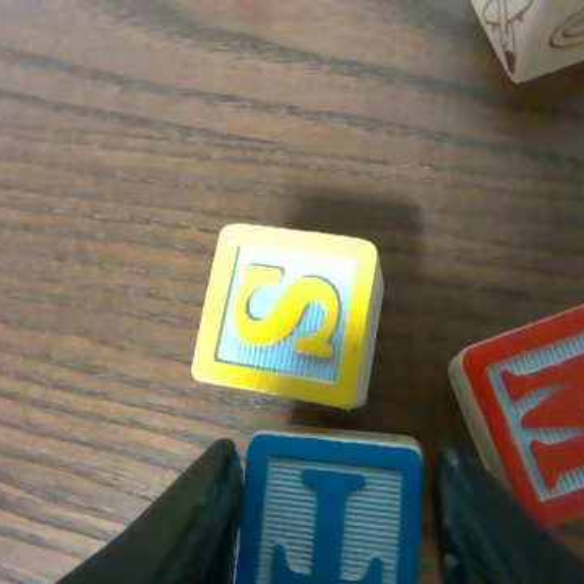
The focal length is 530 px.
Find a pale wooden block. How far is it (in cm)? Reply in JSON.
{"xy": [549, 33], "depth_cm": 11.1}
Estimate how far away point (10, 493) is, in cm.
12.6
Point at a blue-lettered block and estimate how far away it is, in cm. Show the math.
Pixel: (333, 480)
Opposite edges: (246, 505), (421, 511)
Size in the image = sqrt((421 - 246)^2 + (511 - 505)^2) = 175 px
Physical size: about 2.9 cm
Depth = focal length * physical size / size in the image = 530 * 2.9 / 175 = 8.8 cm
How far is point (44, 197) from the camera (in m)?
0.142
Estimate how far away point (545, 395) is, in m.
0.085
